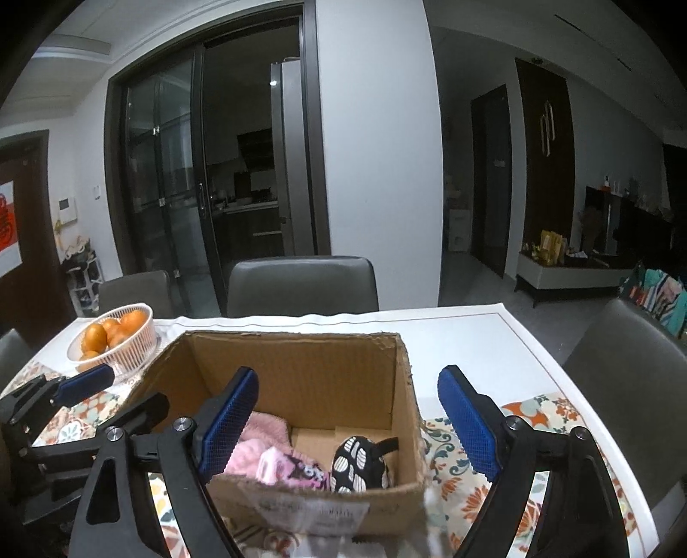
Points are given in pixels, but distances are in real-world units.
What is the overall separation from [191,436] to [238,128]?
3.750 metres

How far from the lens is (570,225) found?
6.099 ft

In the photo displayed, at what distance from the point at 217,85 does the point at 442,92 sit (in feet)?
9.279

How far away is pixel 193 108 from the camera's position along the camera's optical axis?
105.1cm

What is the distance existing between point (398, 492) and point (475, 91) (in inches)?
143.13

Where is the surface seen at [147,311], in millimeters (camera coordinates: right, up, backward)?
(-453, -36, -477)

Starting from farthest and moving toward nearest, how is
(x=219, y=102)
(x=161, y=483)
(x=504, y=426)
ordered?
(x=219, y=102) > (x=161, y=483) > (x=504, y=426)

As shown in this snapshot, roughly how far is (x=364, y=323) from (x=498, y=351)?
0.267 metres

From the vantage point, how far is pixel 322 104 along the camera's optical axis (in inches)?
40.10

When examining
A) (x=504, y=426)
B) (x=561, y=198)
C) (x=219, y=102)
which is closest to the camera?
(x=504, y=426)

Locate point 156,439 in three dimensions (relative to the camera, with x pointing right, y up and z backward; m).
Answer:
(-0.062, -0.047, -0.060)

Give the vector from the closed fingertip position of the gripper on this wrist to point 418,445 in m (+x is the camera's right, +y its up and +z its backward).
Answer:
(0.038, -0.047, 0.002)

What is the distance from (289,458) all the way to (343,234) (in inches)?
46.59

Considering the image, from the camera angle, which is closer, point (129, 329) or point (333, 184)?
point (129, 329)

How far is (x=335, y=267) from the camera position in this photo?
58.5 centimetres

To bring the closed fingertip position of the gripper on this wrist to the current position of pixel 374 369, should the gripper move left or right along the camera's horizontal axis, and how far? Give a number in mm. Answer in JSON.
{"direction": "right", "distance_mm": 25}

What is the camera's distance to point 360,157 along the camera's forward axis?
1.133 meters

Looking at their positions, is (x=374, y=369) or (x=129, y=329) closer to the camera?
(x=374, y=369)

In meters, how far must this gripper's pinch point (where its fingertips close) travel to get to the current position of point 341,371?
0.122

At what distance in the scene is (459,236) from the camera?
315.1 cm

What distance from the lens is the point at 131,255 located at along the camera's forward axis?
4.703 ft

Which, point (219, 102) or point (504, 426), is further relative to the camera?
point (219, 102)

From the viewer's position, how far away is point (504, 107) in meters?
1.792

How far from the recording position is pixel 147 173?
4.021ft

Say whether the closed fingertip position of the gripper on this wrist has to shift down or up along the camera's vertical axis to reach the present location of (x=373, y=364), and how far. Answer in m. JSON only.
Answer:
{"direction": "down", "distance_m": 0.027}

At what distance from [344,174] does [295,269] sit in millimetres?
781

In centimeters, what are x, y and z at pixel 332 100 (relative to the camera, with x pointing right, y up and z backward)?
(-7.0, 92.8, -101.0)
